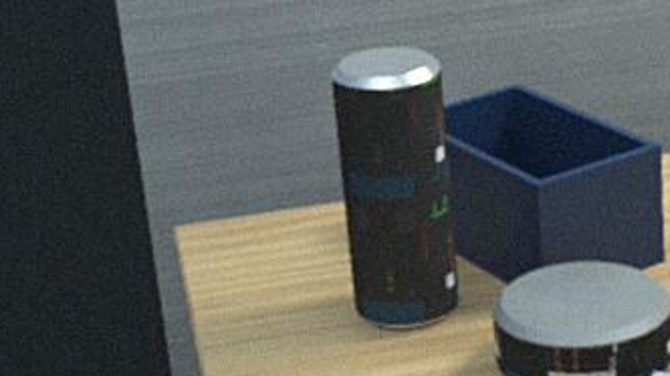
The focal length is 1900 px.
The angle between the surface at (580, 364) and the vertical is 0°.
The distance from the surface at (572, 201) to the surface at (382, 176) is 10 cm.
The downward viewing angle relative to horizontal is 22°.
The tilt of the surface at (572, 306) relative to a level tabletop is 0°.
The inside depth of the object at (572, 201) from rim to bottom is 6 cm.
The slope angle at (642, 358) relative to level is 90°.
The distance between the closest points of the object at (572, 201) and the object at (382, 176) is 3 cm.
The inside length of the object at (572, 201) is 12 cm.
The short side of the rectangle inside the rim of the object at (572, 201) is 7 cm.
